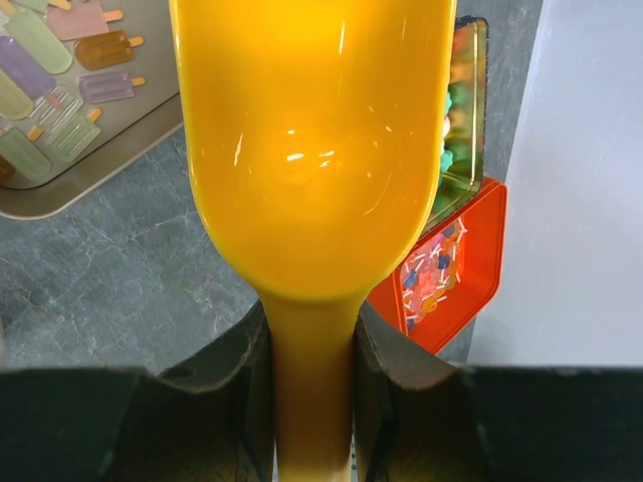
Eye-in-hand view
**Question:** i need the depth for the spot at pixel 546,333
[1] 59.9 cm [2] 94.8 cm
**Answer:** 1

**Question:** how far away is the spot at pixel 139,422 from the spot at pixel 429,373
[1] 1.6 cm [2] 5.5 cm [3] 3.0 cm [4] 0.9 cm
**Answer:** 2

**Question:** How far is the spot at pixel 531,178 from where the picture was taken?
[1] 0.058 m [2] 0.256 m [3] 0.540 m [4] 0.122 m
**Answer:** 3

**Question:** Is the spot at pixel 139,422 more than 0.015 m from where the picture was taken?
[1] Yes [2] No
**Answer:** 1

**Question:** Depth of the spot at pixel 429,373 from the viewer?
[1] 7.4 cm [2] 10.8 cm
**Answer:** 1

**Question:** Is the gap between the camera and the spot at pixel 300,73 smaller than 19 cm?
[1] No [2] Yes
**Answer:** 2

